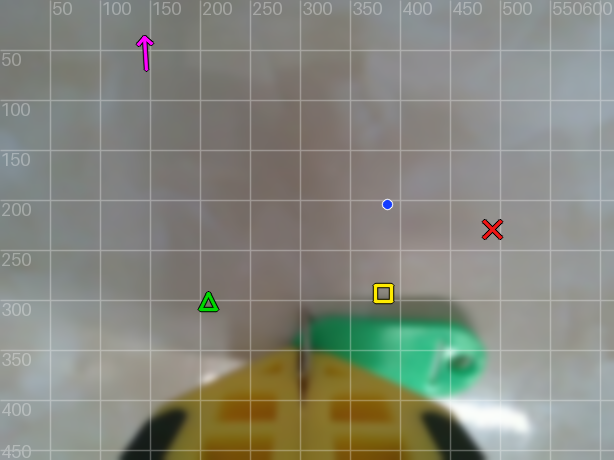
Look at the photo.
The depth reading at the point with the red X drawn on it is 8.9 cm.
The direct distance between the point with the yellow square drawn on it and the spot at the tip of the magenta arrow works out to 7.9 cm.
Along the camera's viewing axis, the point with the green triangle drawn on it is 9.4 cm out.
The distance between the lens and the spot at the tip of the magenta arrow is 7.8 cm.
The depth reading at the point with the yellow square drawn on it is 9.4 cm.
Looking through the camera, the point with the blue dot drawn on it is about 8.8 cm away.
